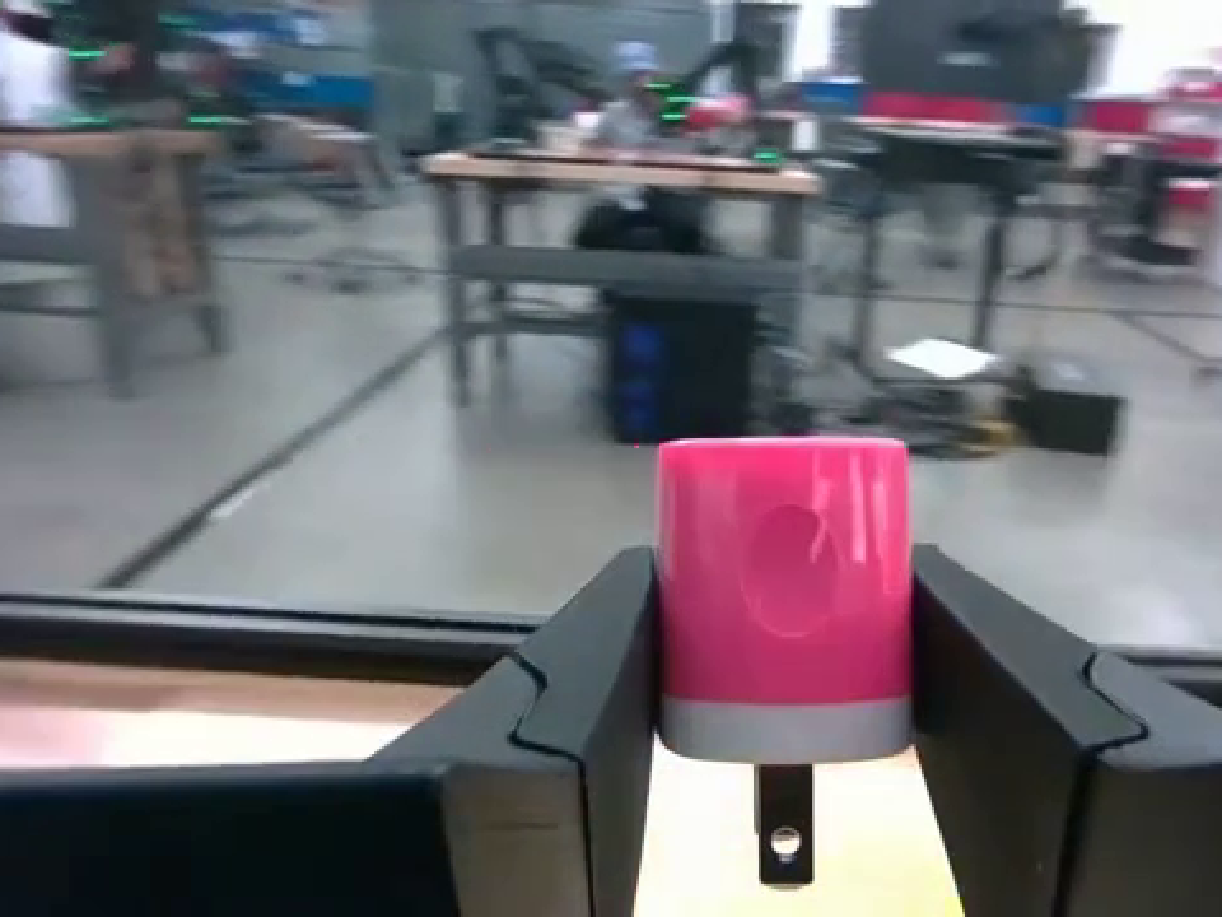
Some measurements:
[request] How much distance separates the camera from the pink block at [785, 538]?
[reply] about 8.6 cm
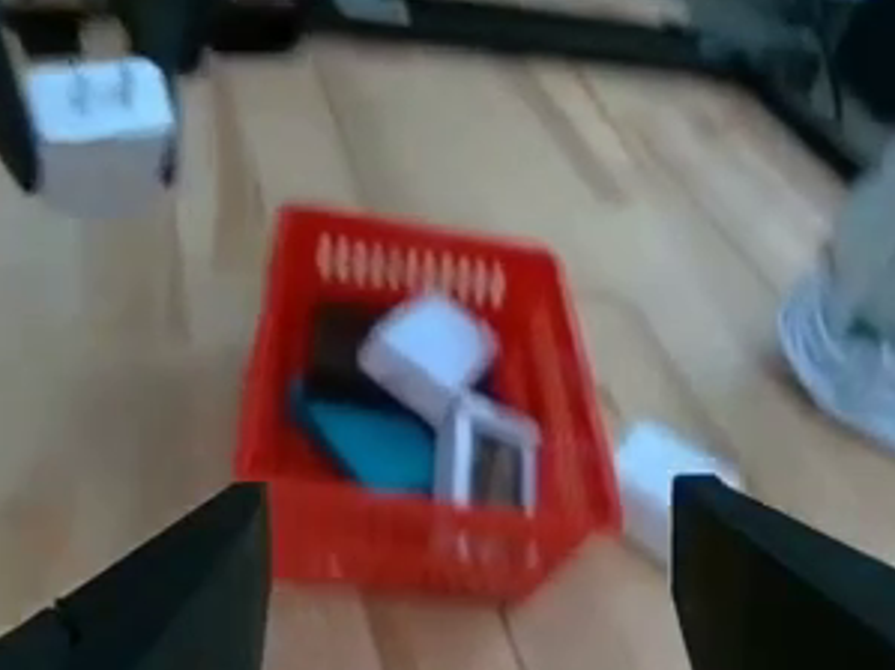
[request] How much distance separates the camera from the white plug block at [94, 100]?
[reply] about 26.8 cm
